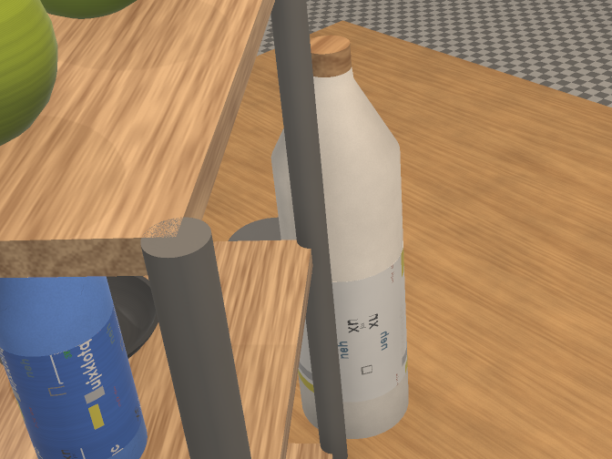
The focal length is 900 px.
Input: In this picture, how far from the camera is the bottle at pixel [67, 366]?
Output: 388 mm
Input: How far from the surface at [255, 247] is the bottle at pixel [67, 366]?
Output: 213 mm
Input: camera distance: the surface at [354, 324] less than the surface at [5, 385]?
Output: Nope
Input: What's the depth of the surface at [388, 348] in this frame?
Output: 671 mm
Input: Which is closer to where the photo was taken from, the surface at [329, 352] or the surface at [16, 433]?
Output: The surface at [16, 433]
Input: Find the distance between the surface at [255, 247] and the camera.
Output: 584 mm
